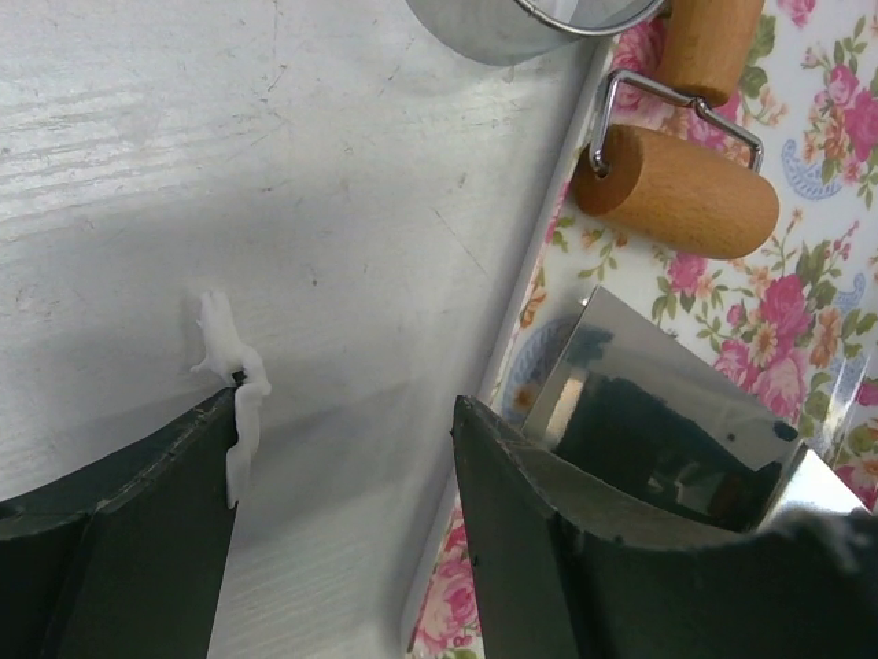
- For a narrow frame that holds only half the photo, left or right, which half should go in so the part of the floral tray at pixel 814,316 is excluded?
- Left.
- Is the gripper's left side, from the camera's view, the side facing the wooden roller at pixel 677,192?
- No.
